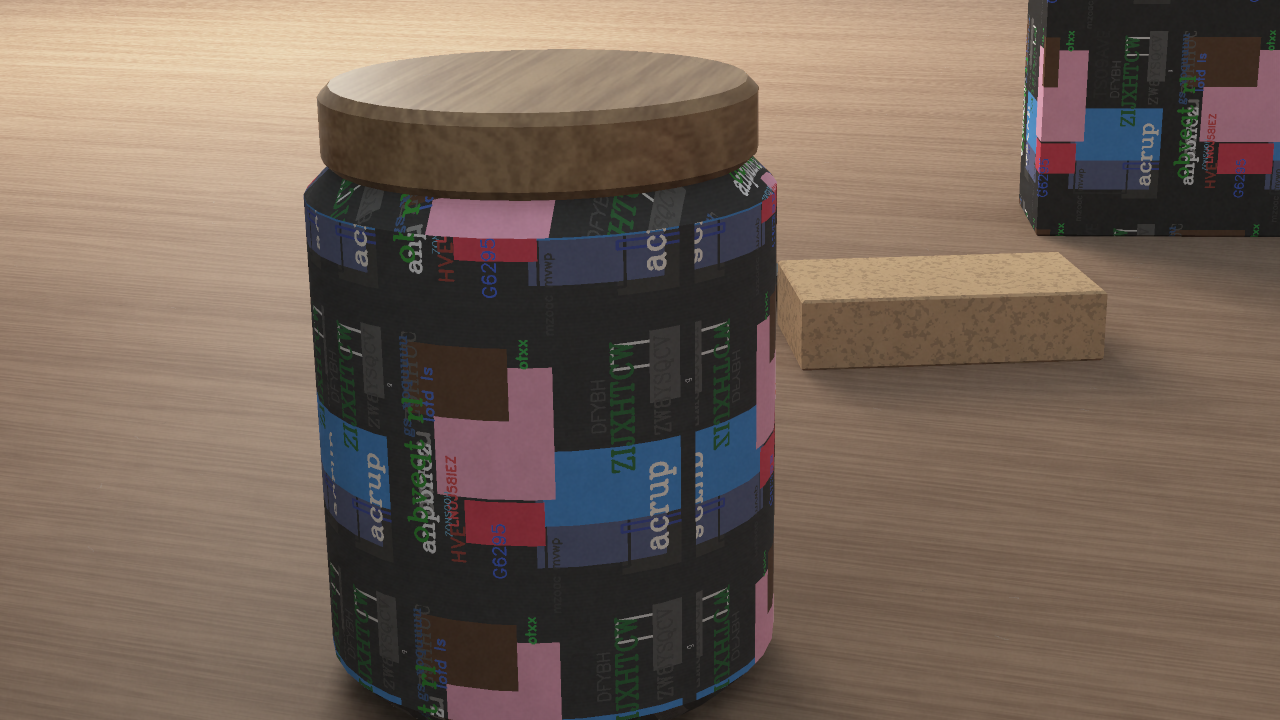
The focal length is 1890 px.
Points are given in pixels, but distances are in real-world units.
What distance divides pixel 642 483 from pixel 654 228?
0.149 feet

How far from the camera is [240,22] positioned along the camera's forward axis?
1.400 meters

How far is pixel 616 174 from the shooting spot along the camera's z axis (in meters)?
0.316

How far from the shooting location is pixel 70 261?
702 millimetres

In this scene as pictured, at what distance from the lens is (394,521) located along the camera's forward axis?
337mm

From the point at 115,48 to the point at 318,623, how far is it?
95.7cm

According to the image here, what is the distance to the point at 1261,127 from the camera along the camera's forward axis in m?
0.701

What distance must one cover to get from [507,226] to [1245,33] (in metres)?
0.460

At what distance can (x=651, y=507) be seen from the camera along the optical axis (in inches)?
13.06

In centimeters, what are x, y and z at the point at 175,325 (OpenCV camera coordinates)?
(-15.2, -1.1, 61.7)

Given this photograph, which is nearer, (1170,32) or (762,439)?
(762,439)

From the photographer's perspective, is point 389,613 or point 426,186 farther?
point 389,613

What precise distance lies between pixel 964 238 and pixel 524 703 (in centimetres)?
42.1

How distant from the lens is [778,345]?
58.6cm

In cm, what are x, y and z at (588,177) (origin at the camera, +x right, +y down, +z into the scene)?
(-0.9, -3.0, 31.5)

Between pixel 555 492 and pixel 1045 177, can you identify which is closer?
pixel 555 492

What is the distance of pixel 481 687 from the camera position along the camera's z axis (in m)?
0.338
